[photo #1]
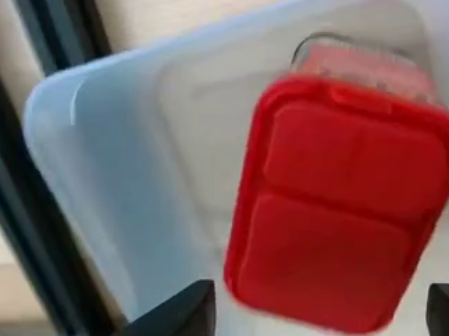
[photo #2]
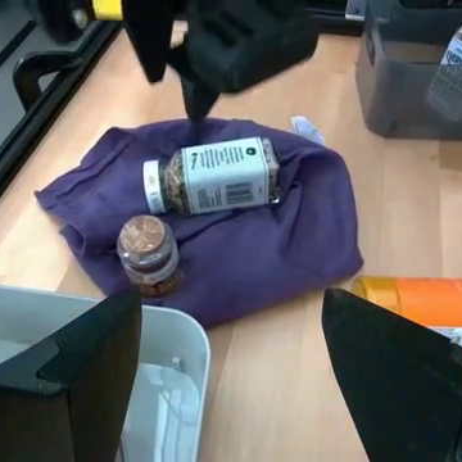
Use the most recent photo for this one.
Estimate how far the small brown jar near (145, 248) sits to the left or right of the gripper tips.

3.7 cm to the left.

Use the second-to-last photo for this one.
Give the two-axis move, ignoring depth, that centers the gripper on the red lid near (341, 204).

0.6 cm to the right; 2.4 cm up.

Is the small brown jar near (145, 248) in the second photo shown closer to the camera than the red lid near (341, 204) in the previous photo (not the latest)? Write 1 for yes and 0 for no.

0

